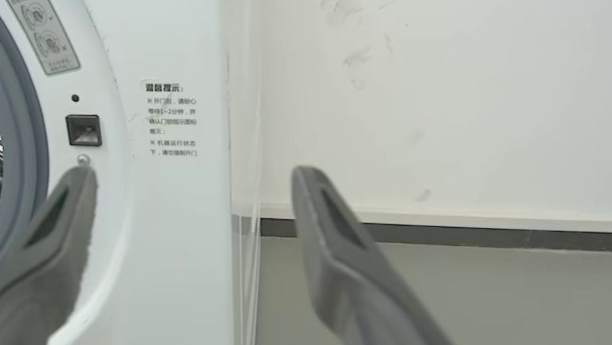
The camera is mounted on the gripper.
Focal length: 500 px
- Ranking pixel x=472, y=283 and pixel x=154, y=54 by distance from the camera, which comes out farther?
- Pixel x=472, y=283.
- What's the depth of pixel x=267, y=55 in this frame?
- 890 mm.
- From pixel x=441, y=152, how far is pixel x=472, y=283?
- 236 mm.
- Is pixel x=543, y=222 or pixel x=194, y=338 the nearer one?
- Pixel x=194, y=338.
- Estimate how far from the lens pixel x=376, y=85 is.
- 919 mm.
